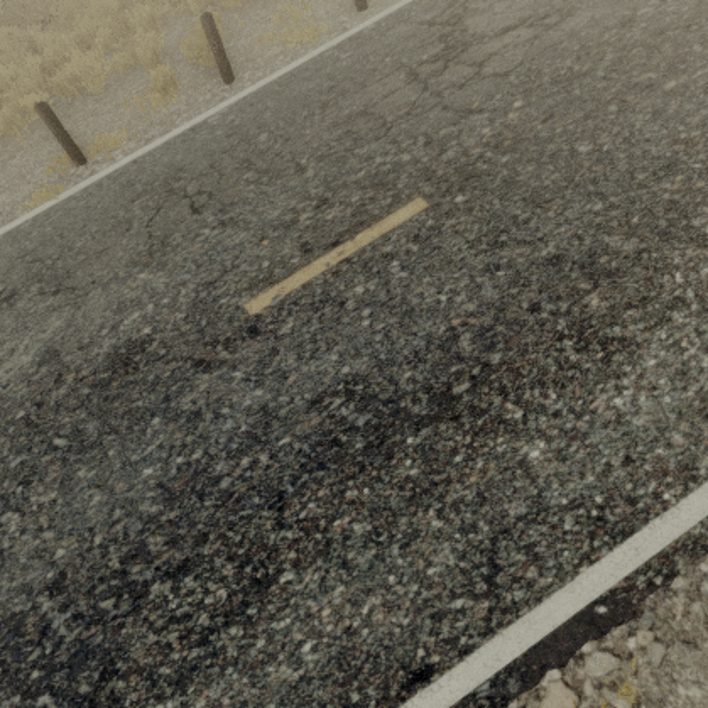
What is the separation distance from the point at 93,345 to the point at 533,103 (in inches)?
222

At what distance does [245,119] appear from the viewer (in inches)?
287

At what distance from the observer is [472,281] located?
208 inches

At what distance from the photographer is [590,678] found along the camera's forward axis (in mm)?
3822

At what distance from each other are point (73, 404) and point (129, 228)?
243 centimetres

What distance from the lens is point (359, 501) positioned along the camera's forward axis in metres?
4.41

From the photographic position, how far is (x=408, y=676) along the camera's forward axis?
382 centimetres

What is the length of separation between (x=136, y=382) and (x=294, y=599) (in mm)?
2595

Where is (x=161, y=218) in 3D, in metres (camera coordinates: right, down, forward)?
(-2.40, -1.68, 6.47)

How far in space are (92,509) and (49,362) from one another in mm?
1844

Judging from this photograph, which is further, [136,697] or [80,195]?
[80,195]

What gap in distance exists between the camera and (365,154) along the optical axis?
21.0ft

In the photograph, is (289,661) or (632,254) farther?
(632,254)

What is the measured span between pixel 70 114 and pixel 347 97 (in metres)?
4.86

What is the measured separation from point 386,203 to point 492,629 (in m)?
4.15

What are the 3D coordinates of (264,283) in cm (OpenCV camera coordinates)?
(-97, -75, 564)

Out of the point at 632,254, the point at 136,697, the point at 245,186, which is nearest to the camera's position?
the point at 136,697

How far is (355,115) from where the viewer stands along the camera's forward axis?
685 cm

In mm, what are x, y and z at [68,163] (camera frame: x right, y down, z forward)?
(-4316, -2882, 7730)

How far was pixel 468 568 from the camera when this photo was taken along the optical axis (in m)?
4.10

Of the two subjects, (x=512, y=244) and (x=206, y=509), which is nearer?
(x=206, y=509)

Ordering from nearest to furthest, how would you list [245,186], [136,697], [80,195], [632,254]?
[136,697] → [632,254] → [245,186] → [80,195]

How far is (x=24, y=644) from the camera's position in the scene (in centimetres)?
416
